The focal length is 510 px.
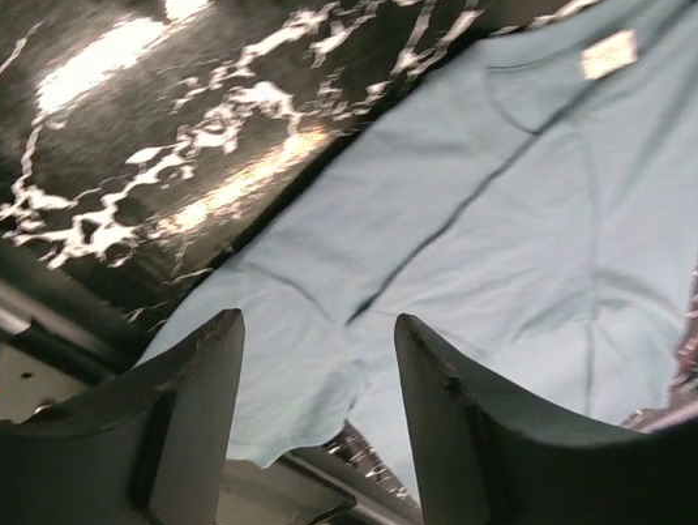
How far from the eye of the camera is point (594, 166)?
35.0cm

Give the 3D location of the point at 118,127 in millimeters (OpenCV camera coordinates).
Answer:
(-107, -63, 228)

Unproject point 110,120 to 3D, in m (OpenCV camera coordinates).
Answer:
(-0.109, -0.065, 0.225)

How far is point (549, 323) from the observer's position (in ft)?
1.543

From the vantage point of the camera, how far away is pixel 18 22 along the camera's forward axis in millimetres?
187

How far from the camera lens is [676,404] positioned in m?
0.826

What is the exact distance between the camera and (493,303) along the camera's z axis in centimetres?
43.3

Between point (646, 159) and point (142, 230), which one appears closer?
point (142, 230)

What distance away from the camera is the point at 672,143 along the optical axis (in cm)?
36.0

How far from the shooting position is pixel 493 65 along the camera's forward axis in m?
0.273

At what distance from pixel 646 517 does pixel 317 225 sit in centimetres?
27.4

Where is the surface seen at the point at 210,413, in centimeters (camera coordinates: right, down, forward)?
(-3.0, 3.2, 10.8)

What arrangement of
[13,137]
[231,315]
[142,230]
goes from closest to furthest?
[231,315], [13,137], [142,230]

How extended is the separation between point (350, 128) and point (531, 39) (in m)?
0.107

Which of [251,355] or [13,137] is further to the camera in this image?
[251,355]

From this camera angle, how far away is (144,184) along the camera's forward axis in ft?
0.831

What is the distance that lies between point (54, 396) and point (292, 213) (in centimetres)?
20.5

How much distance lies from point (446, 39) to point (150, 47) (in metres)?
0.142

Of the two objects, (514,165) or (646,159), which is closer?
(514,165)

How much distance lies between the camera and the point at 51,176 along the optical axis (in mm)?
234

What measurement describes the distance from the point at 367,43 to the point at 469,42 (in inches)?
2.21

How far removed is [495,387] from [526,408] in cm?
1.1

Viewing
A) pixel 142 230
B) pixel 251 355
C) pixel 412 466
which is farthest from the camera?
pixel 412 466
